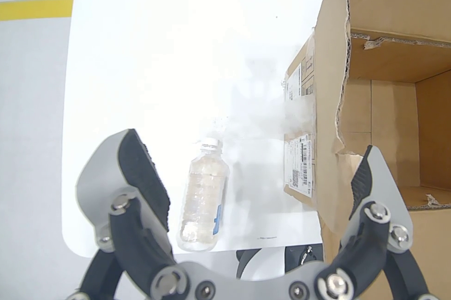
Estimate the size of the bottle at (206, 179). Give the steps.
Actual span ≈ 18.4 cm
Opposite edges: (196, 251), (213, 138)
Apparent span = √((213 − 196)² + (251 − 138)²) = 114 px
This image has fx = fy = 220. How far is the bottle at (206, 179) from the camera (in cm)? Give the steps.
Distance = focal length × actual span / apparent span = 220 × 18.4 / 114 = 35.5 cm
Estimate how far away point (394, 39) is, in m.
0.30
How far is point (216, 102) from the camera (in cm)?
42.1
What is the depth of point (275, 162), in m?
0.42
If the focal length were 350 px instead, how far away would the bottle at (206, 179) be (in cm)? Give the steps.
Distance = focal length × actual span / apparent span = 350 × 18.4 / 114 = 56.5 cm
